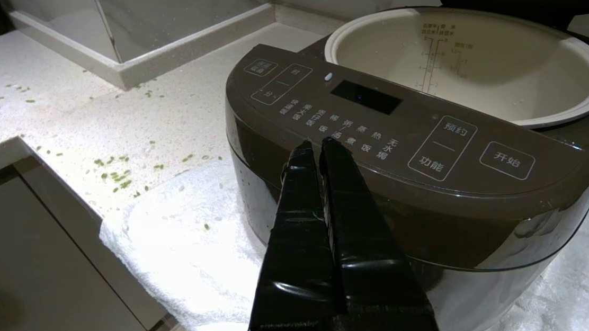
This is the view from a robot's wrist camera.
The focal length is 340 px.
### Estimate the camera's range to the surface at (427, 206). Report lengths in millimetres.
approximately 155 millimetres

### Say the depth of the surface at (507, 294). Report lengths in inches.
approximately 7.4 inches

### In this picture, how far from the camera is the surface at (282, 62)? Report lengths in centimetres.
approximately 24.2 centimetres

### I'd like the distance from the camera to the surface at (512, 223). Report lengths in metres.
approximately 0.150 metres

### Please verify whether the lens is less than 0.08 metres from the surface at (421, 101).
no

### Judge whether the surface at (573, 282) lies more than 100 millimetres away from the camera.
yes

